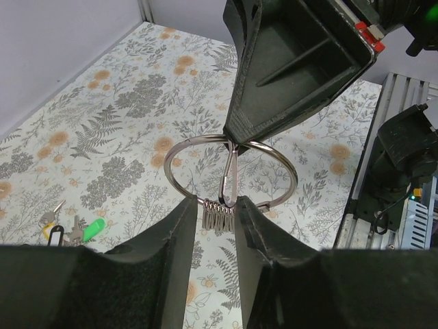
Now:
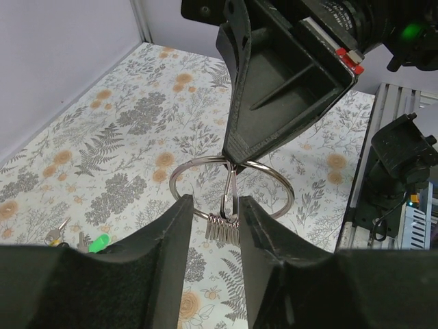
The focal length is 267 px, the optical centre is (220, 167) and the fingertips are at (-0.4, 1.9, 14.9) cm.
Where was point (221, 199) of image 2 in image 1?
[220, 183]
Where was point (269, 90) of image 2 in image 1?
[279, 66]
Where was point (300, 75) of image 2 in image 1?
[313, 50]
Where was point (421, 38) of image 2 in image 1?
out of view
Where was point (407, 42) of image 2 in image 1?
[431, 24]
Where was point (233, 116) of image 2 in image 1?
[237, 91]
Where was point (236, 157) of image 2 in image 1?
[238, 136]
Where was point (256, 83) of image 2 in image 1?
[265, 58]
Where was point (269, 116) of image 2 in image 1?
[276, 94]
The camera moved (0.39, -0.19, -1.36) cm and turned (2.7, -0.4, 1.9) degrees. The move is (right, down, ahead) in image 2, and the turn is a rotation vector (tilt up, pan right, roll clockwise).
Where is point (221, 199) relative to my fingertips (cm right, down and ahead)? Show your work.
In image 1: (220, 183)
Lens distortion: small
Corrected for the turn = (220, 183) rotated by (-2.7, 0.4, -1.9) degrees = (223, 196)
Parallax in y = 196 - 199 = -3 px, too small to triangulate
Depth ~ 15.5 cm
Right of the camera = (x - centre x) * depth / focal length = (221 - 220) * 15.5 / 267 = 0.1 cm
Down from the camera = (y - centre y) * depth / focal length = (199 - 167) * 15.5 / 267 = 1.9 cm
From the fingertips = (right, down, depth) - fingertips = (0.1, 1.9, 15.5) - (-0.4, 1.9, 14.9) = (0.5, 0.0, 0.6) cm
Between the fingers? yes
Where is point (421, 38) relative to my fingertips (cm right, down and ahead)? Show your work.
In image 1: out of view, so can't triangulate
Depth ~ 20.9 cm
Right of the camera ~ 16.0 cm
Down from the camera ~ -10.2 cm
From the fingertips = (right, down, depth) - fingertips = (16.0, -10.2, 20.9) - (-0.4, 1.9, 14.9) = (16.4, -12.1, 6.0) cm
Between the fingers? no
